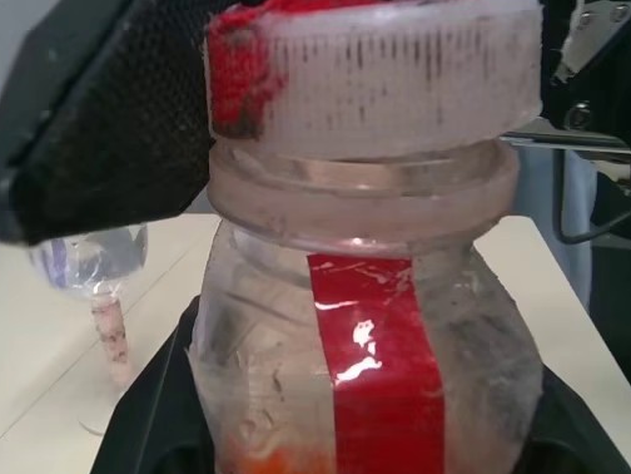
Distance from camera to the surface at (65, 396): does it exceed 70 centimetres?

No.

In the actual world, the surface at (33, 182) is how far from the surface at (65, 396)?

33.4 centimetres.

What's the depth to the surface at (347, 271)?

5.8 centimetres.

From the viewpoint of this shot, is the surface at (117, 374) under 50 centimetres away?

Yes.

